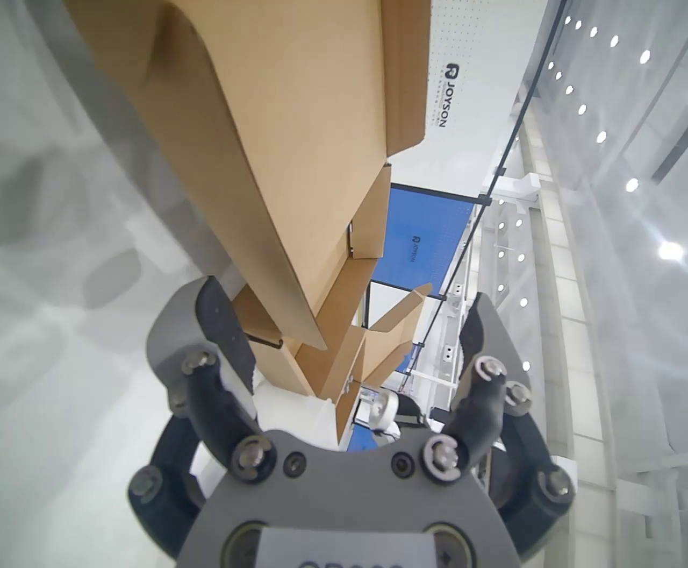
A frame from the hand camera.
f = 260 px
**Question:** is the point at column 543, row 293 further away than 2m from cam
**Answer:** yes

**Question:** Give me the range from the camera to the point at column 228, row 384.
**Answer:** 0.08m

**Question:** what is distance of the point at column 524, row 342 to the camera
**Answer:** 4.64m

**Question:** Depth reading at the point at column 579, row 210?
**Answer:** 4.40m

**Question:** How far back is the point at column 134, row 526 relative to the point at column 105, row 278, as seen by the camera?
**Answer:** 0.05m

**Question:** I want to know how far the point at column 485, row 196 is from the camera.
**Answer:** 2.11m

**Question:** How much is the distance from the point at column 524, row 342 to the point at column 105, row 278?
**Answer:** 5.75m

